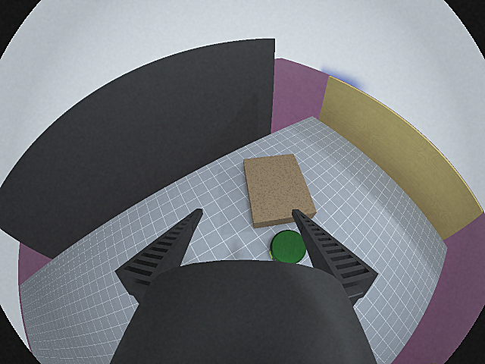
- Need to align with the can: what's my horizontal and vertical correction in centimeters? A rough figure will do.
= right by 9, down by 18
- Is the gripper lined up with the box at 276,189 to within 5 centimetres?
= no
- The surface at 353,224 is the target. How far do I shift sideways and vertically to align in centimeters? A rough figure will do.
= right by 30, down by 17
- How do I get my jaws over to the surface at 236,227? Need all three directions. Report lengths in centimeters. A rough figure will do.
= left by 3, down by 17, forward by 24
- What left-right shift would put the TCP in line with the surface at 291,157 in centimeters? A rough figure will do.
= right by 14
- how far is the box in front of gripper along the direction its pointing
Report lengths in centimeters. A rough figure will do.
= 29
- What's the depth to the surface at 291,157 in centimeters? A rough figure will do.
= 50
